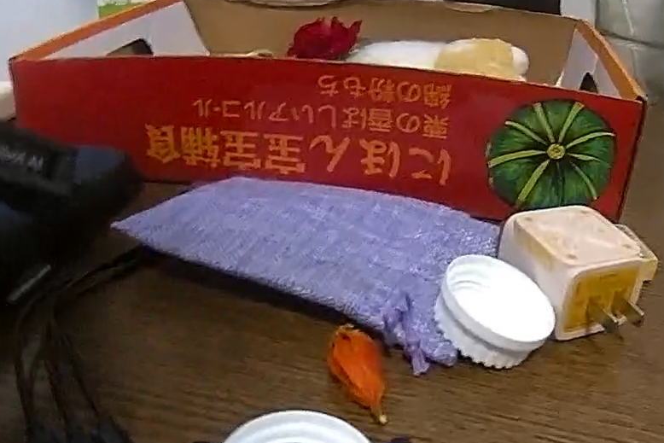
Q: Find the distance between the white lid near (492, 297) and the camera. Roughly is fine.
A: Somewhere near 20 cm.
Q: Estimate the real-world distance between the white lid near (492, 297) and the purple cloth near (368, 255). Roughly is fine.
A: Close to 5 cm.
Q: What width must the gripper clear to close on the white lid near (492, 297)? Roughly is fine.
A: About 4 cm across.
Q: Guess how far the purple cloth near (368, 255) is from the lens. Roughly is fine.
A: The camera is 24 cm from the purple cloth near (368, 255).
